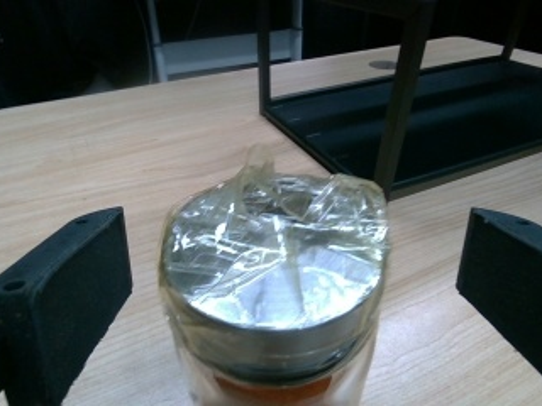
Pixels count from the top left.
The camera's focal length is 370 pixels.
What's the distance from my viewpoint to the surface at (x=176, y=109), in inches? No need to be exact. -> Approximately 17 in.
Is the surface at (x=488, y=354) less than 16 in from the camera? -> Yes.
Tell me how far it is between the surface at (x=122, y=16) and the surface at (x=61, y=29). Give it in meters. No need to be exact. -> Approximately 0.28 m.
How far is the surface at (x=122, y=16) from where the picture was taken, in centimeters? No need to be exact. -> Approximately 154 cm.
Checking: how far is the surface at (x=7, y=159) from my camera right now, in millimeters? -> Approximately 350 mm.
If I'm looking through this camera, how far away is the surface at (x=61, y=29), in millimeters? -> Approximately 1552 mm.
